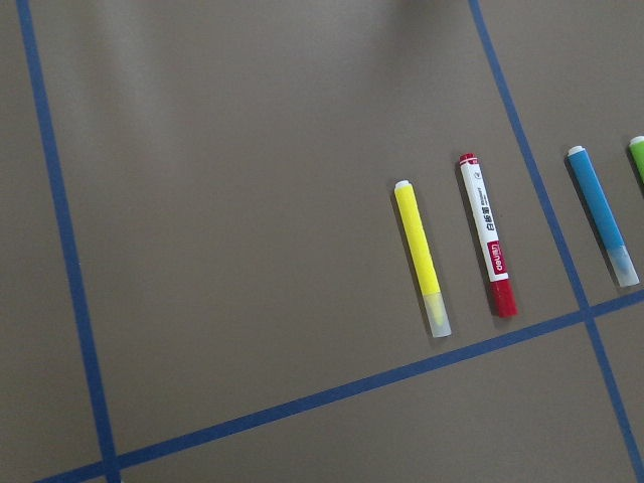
Operator: What's the camera depth reading for point (116,140)? Roughly is fine. Reply in plain English.
Robot: From where the picture was taken, point (116,140) is about 38 centimetres away.
Operator: depth check: point (45,329) vs the sky-blue pen at (603,213), which is farther
Reply in plain English.
Robot: When point (45,329) and the sky-blue pen at (603,213) are compared by camera distance, the farther is the sky-blue pen at (603,213).
Operator: Could you estimate how far point (303,26) is from the camera? Roughly is fine. Reply in plain English.
Robot: The z-distance from the camera to point (303,26) is 42 centimetres.
Operator: How much distance lies between the sky-blue pen at (603,213) and the red marker at (488,234), point to point? Roughly is fine. Reply in plain English.
Robot: The distance separating the sky-blue pen at (603,213) and the red marker at (488,234) is roughly 12 centimetres.
